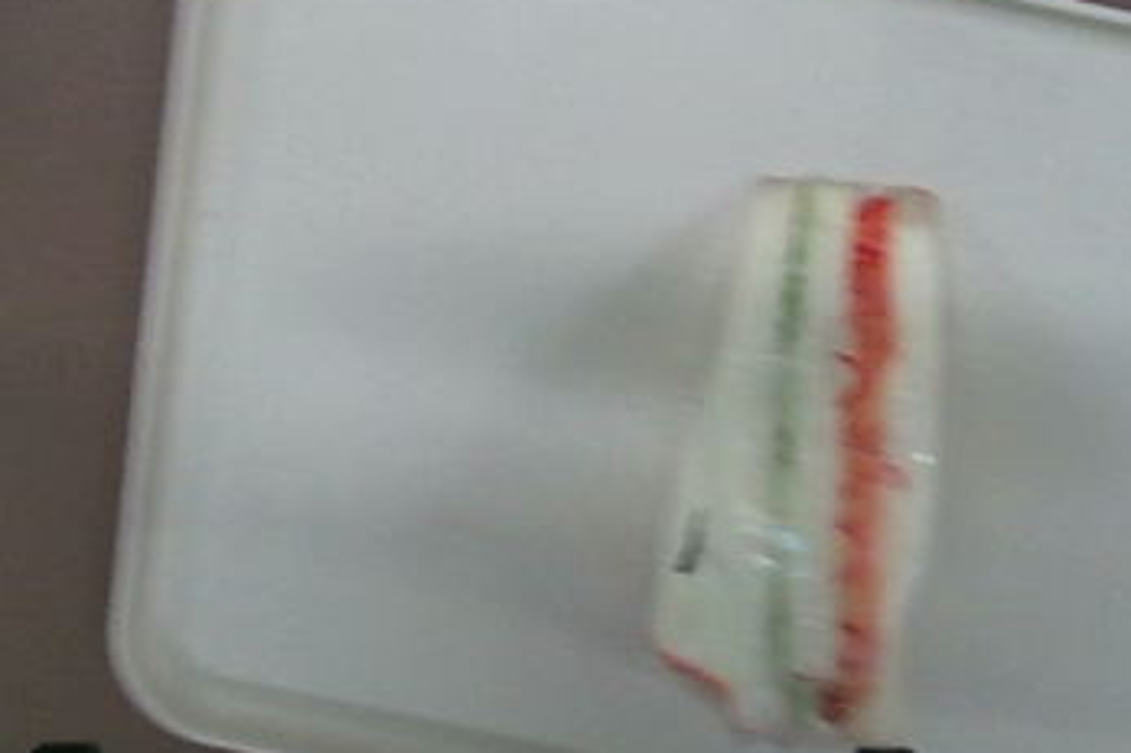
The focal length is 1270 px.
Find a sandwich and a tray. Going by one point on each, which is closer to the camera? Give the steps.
Sandwich: pixel (809, 457), depth: about 28.1 cm
Tray: pixel (415, 281), depth: about 35.7 cm
Compare the depths: 28.1 < 35.7
Closer to the camera: sandwich
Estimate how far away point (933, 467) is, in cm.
36.1
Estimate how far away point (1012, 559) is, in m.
0.367
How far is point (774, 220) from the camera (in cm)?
31.6
